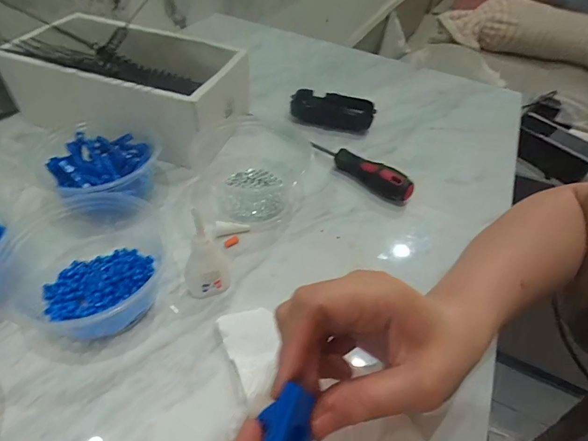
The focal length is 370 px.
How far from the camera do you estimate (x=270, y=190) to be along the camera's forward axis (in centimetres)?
39.1

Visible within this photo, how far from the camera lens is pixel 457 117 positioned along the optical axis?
508mm

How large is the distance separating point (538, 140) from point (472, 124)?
0.11 metres

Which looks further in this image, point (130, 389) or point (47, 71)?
point (47, 71)

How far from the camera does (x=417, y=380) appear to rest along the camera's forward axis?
0.18 meters

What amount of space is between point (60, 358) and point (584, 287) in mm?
415

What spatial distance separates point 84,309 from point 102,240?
0.08 metres

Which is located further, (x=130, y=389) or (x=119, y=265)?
(x=119, y=265)

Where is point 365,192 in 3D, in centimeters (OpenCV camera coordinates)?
(7.9, -3.1, 40.7)

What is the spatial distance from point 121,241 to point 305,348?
0.24 meters

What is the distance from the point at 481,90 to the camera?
56.8cm

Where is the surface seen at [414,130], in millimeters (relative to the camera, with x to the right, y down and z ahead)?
(164, -123, 501)

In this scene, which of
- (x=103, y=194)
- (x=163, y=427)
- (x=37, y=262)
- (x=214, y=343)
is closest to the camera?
(x=163, y=427)

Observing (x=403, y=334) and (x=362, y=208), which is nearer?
(x=403, y=334)

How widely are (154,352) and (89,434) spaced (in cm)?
6.0

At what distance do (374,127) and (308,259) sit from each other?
0.23 metres

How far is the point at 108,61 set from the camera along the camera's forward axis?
1.483 feet

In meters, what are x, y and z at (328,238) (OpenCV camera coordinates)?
(0.034, 0.018, 0.363)

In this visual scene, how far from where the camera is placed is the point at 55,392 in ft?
0.82

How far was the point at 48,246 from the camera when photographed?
0.33 m

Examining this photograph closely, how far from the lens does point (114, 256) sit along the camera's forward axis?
0.32m

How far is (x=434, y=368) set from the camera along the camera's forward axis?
0.603ft

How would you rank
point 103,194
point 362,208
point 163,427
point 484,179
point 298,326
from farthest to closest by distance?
point 484,179 → point 362,208 → point 103,194 → point 163,427 → point 298,326
